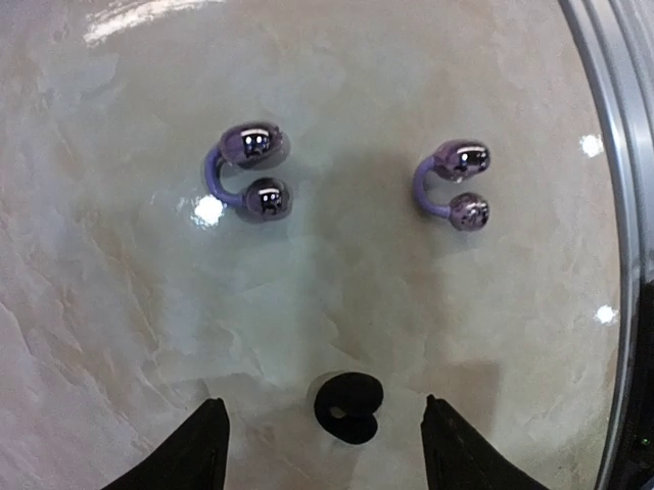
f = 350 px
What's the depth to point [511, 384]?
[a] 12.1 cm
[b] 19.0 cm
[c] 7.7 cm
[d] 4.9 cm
a
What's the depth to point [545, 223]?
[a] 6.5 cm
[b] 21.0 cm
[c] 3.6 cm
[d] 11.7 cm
d
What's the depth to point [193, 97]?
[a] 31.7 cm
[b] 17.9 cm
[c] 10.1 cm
c
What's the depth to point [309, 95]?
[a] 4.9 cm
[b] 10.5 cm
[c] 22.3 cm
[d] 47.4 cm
b
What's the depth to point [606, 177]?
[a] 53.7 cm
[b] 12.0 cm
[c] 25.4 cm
b
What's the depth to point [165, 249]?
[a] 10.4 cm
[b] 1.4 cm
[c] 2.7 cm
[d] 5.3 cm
a
